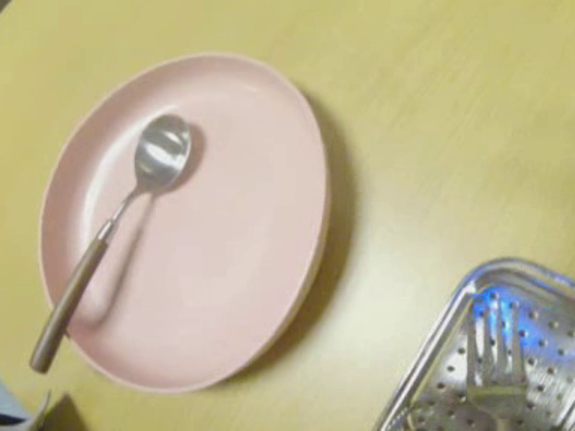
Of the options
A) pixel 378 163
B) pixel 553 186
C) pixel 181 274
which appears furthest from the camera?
pixel 181 274

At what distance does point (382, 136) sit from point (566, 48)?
5.08 inches

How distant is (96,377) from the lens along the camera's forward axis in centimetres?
33.0

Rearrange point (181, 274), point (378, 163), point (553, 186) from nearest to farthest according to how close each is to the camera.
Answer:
point (553, 186), point (378, 163), point (181, 274)

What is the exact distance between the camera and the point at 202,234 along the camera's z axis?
11.89 inches

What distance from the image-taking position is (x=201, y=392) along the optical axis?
0.957ft

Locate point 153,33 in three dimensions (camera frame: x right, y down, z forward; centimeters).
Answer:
(-13.0, -17.1, 38.5)

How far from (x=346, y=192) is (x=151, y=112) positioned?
0.16 meters

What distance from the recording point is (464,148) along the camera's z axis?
25.7 centimetres

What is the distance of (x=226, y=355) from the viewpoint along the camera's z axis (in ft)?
0.86

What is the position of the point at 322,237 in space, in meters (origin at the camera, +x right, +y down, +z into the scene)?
(0.018, 0.012, 0.247)

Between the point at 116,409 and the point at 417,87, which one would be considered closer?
the point at 417,87

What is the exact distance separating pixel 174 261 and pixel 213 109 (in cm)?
11.0

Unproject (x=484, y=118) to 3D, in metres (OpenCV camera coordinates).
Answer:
(0.107, -0.064, 0.256)

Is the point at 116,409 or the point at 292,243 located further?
the point at 116,409

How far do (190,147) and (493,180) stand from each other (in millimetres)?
190

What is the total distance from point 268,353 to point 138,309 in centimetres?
9.6

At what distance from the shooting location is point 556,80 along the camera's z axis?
0.24m

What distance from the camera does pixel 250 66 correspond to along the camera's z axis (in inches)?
11.17

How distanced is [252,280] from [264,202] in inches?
1.99

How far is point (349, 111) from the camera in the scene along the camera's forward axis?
291mm

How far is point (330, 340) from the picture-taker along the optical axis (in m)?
0.27

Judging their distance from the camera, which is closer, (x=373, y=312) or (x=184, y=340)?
(x=373, y=312)
